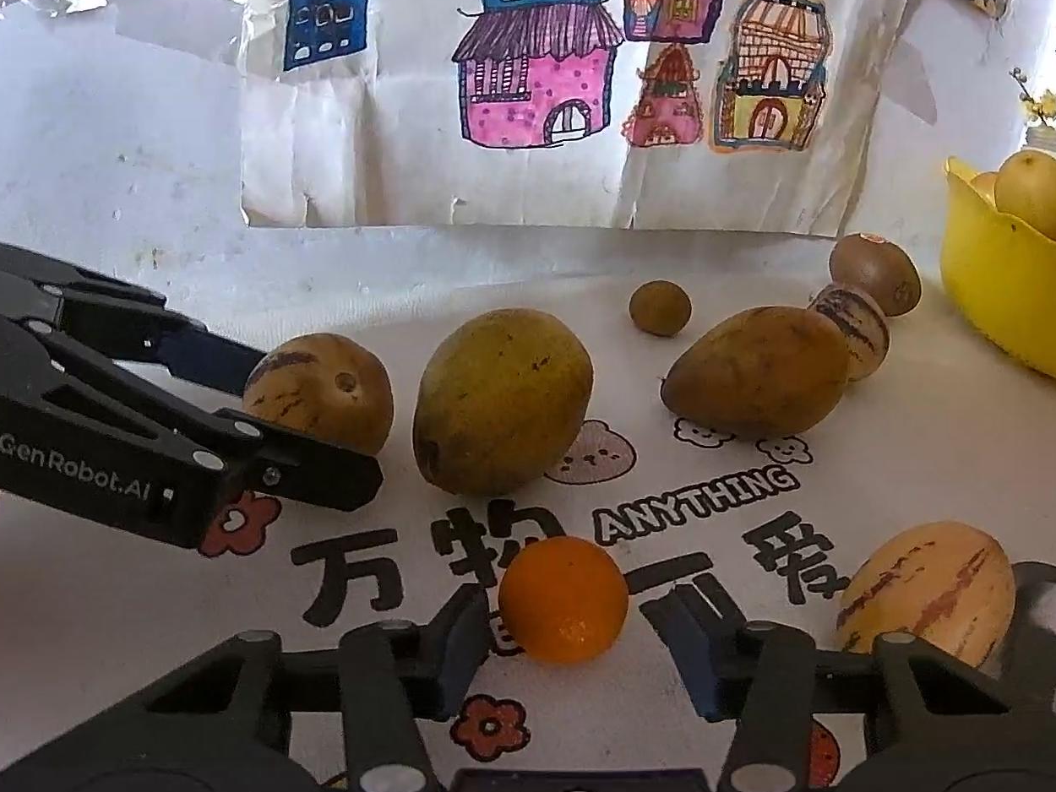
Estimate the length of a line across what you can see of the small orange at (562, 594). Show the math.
True size ≈ 3.4 cm
Edges: (553, 537), (575, 666)
Size in pixels = sqrt((575 - 553)^2 + (666 - 537)^2) = 131 px
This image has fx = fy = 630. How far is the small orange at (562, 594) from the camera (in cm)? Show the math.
Distance from the camera = focal length * true size / size in pixels = 630 * 3.4 / 131 = 16.4 cm
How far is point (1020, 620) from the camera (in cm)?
18.2
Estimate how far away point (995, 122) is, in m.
0.38
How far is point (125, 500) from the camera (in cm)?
9.7
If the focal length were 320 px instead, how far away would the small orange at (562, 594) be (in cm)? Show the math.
Distance from the camera = focal length * true size / size in pixels = 320 * 3.4 / 131 = 8.3 cm
